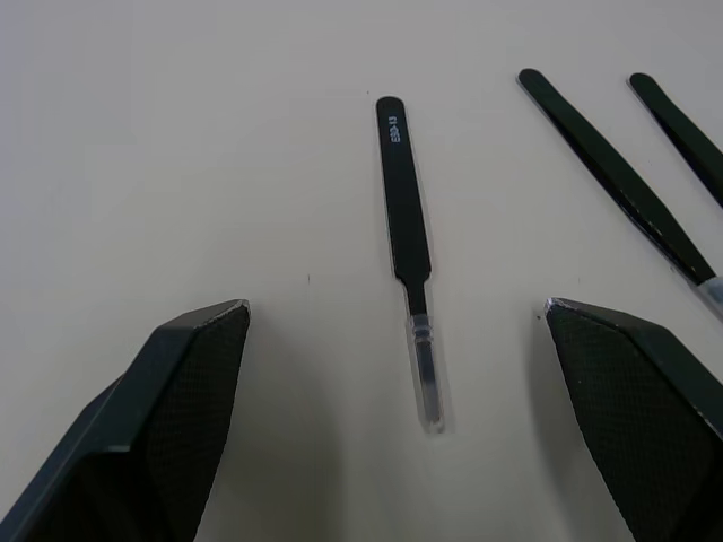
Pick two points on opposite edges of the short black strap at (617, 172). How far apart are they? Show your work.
True size ≈ 1.0 cm
Endpoints: (603, 186), (628, 163)
Apparent size = √((628 - 603)² + (186 - 163)²) = 34 px
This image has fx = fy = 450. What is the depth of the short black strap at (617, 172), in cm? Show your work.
Distance = focal length × true size / apparent size = 450 × 1.0 / 34 = 13.2 cm
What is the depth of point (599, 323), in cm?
7.8
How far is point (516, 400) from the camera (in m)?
0.095
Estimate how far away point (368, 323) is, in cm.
10.3
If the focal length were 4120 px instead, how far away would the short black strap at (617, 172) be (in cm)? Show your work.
Distance = focal length × true size / apparent size = 4120 × 1.0 / 34 = 121.2 cm
